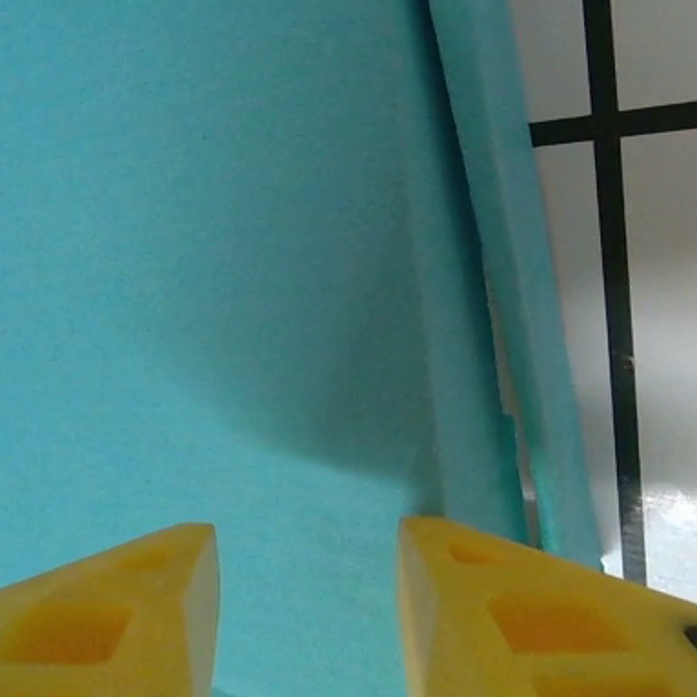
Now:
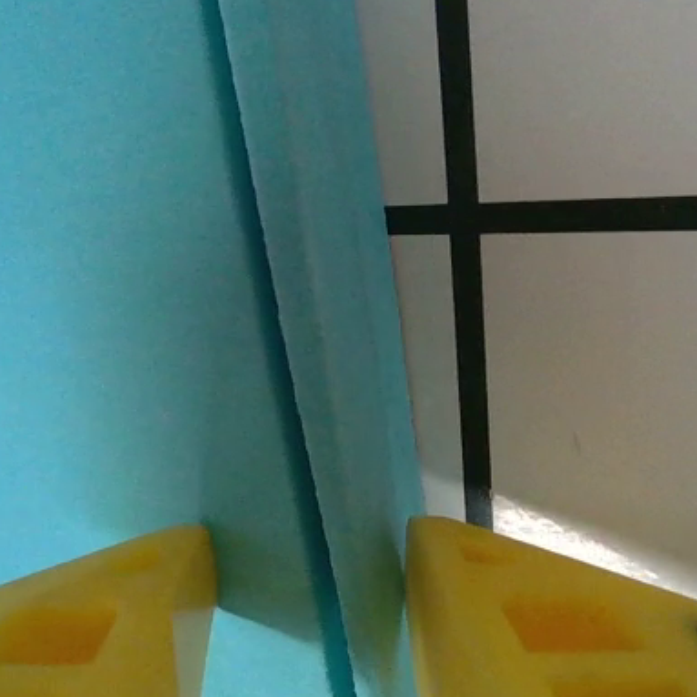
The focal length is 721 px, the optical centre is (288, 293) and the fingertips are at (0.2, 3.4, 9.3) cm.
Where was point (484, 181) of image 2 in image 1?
[624, 90]
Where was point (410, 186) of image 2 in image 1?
[556, 103]
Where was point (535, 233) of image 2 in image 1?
[675, 131]
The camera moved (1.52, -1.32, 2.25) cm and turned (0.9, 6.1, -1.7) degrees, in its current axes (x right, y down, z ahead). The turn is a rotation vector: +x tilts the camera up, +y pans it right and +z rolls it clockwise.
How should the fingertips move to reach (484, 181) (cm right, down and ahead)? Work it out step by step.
In image 1: (624, 90)
Lens distortion: small
Corrected for the turn = (624, 90) rotated by (-0.9, -6.1, 1.7) degrees = (539, 119)
Shift in y = 119 - 181 = -62 px
Pixels from centre = 119 - 293 = -174 px
Depth = (focal length * move down - pixels from centre * move ahead) / shift = (721 * (-1.32) - (-174) * 2.25) / (-62) = (-951.72 - (-391.5)) / (-62) = -560.22 / (-62) = 9.0 cm
Right of the camera = (x - centre x) * depth / focal length = (484 - 288) * 9.0 / 721 = 2.4 cm
Down from the camera = (y - centre y) * depth / focal length = (181 - 293) * 9.0 / 721 = -1.4 cm
From the fingertips = (right, down, depth) - fingertips = (2.4, -1.4, 9.0) - (0.2, 3.4, 9.3) = (2.2, -4.8, -0.3) cm
Between the fingers? no
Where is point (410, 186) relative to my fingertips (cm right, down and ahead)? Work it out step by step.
In image 1: (556, 103)
Lens distortion: small
Corrected for the turn = (556, 103) rotated by (-0.9, -6.1, 1.7) degrees = (476, 128)
Shift in x = 476 - 410 = 66 px
Pixels from centre = 476 - 288 = 188 px
Depth = (focal length * move right - pixels from centre * move ahead) / shift = (721 * 1.52 - 188 * 2.25) / 66 = (1095.92 - 423) / 66 = 672.92 / 66 = 10.2 cm
Right of the camera = (x - centre x) * depth / focal length = (410 - 288) * 10.2 / 721 = 1.7 cm
Down from the camera = (y - centre y) * depth / focal length = (186 - 293) * 10.2 / 721 = -1.5 cm
From the fingertips = (right, down, depth) - fingertips = (1.7, -1.5, 10.2) - (0.2, 3.4, 9.3) = (1.5, -4.9, 0.9) cm
Between the fingers? no
